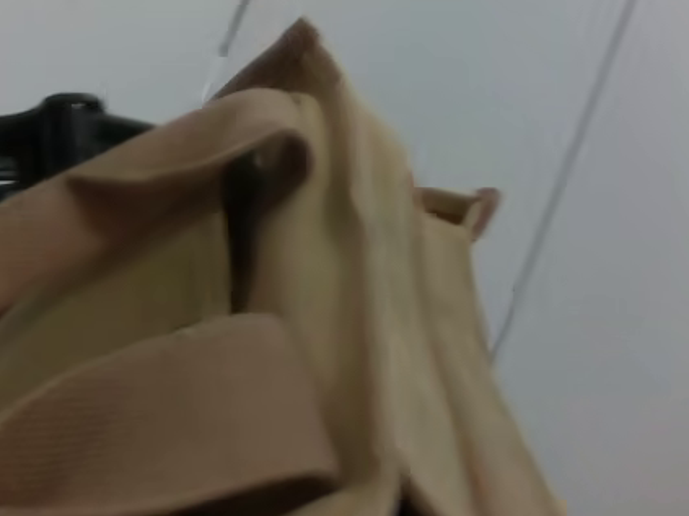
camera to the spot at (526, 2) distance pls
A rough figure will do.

78 cm

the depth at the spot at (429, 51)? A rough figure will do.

81 cm

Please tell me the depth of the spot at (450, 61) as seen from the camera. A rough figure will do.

79 cm

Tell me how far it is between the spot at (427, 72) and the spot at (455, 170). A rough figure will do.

10 cm

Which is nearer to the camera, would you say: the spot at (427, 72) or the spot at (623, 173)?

The spot at (623, 173)

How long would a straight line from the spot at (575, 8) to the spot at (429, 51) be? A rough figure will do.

12 cm

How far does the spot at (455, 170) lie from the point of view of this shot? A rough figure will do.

75 cm

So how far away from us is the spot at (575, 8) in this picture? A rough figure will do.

75 cm

